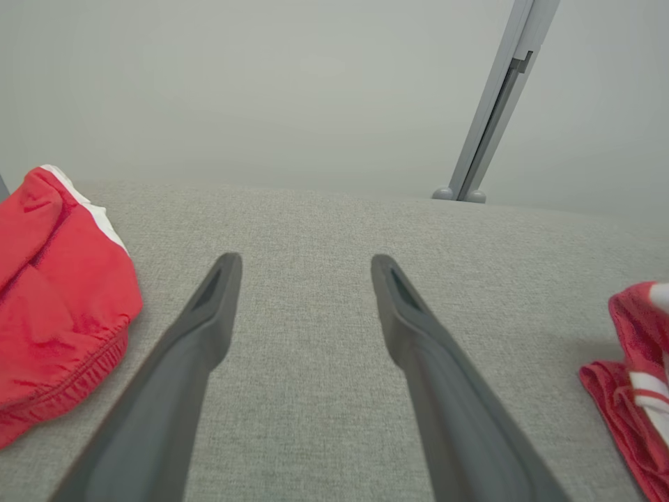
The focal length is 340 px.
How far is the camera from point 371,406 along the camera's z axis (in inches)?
7.58

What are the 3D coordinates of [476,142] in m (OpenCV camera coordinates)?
(0.267, -0.204, 0.653)

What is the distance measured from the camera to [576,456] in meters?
0.185

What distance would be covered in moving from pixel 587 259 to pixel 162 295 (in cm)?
37.5

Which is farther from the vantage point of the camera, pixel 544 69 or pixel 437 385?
pixel 544 69

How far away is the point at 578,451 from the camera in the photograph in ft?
0.613

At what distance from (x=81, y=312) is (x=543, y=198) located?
0.807 metres

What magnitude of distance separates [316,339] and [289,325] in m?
0.021

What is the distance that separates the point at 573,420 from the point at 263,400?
0.176 meters

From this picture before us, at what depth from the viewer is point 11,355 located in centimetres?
16.4

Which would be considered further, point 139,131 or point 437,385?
point 139,131

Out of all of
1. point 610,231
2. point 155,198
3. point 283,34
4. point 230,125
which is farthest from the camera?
point 230,125

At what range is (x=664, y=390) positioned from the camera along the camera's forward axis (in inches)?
7.06

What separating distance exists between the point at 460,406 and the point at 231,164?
675mm

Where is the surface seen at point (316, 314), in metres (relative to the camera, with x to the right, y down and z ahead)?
(-0.012, 0.044, 0.237)

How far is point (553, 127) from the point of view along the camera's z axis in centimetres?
63.4

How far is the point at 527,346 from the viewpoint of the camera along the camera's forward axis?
0.237 meters

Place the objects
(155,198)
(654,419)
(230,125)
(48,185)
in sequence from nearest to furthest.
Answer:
(654,419)
(48,185)
(155,198)
(230,125)

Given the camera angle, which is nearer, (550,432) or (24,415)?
(24,415)

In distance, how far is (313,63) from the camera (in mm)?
558

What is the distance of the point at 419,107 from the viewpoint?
607mm

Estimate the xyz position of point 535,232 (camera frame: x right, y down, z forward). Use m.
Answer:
(0.211, -0.019, 0.367)

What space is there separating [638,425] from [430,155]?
55.8 centimetres
